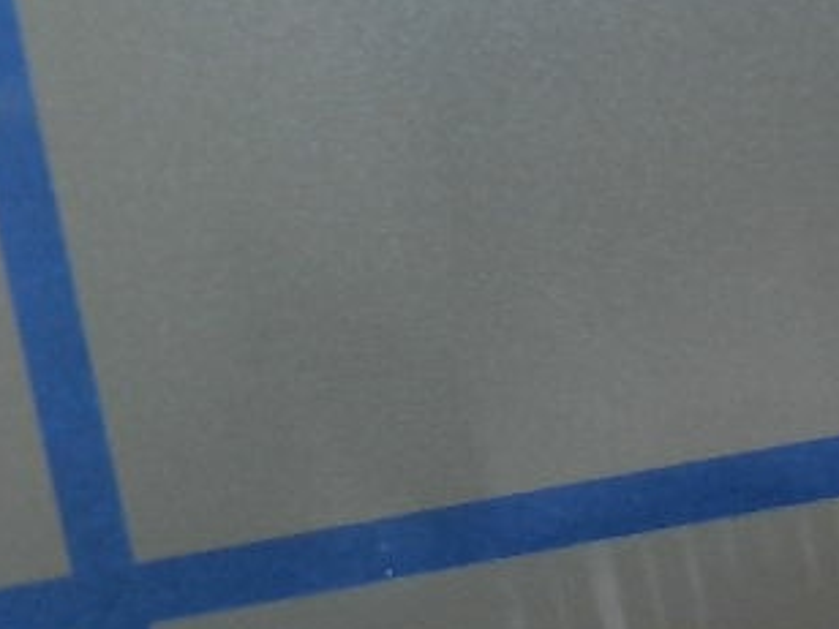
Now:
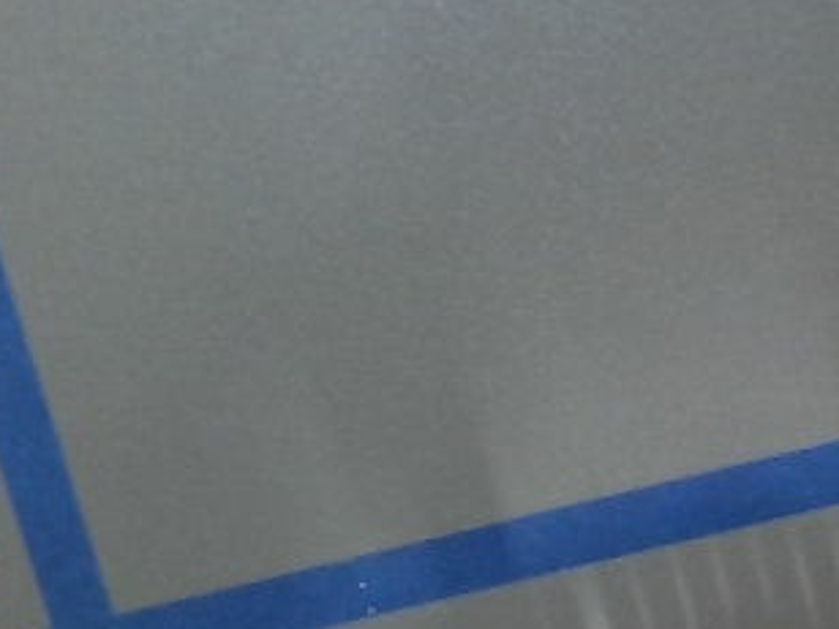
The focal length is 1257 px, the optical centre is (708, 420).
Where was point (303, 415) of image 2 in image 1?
[338, 376]
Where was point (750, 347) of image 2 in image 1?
[774, 337]
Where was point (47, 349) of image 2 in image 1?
[94, 297]
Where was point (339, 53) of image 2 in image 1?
[402, 32]
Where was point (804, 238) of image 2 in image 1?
[832, 236]
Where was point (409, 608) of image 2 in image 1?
[427, 573]
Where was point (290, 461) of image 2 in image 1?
[321, 421]
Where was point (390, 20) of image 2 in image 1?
[454, 4]
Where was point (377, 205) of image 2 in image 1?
[426, 178]
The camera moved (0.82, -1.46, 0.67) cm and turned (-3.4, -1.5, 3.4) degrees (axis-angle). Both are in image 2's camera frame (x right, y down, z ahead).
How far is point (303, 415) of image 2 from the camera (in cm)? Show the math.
Same point in image 1: (338, 376)
Lens distortion: small
Corrected for the turn = (338, 376) rotated by (3.4, 1.5, -3.4) degrees = (368, 323)
Shift in y = 323 - 415 = -92 px
Pixels from centre = 323 - 420 = -97 px
Depth = (focal length * move down - pixels from centre * move ahead) / shift = (1257 * (-1.46) - (-97) * 0.67) / (-92) = (-1835.22 - (-64.99)) / (-92) = -1770.23 / (-92) = 19.2 cm
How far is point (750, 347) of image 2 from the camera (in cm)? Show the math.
Same point in image 1: (774, 337)
Lens distortion: small
Corrected for the turn = (774, 337) rotated by (3.4, 1.5, -3.4) degrees = (800, 257)
Shift in y = 257 - 347 = -90 px
Pixels from centre = 257 - 420 = -163 px
Depth = (focal length * move down - pixels from centre * move ahead) / shift = (1257 * (-1.46) - (-163) * 0.67) / (-90) = (-1835.22 - (-109.21)) / (-90) = -1726.01 / (-90) = 19.2 cm
